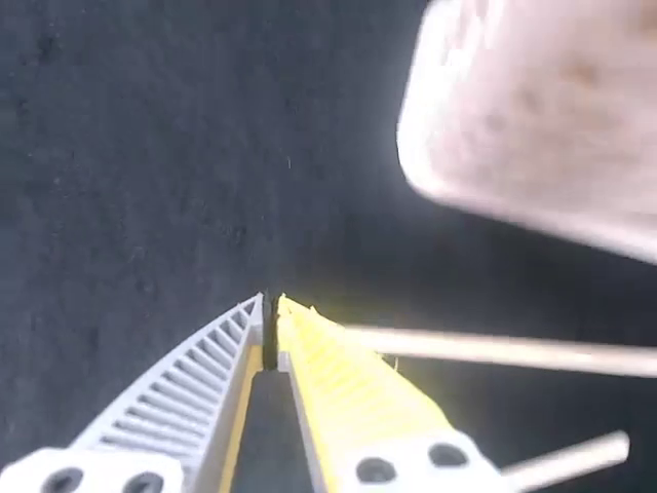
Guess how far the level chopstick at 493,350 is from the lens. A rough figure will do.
17 centimetres.
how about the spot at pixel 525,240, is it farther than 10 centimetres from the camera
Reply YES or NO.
YES.
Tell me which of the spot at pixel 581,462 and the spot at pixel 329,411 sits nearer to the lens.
The spot at pixel 329,411.
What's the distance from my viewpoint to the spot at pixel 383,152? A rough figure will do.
17 centimetres.
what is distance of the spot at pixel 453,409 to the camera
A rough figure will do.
17 centimetres.
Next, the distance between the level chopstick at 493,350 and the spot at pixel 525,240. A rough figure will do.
4 centimetres.
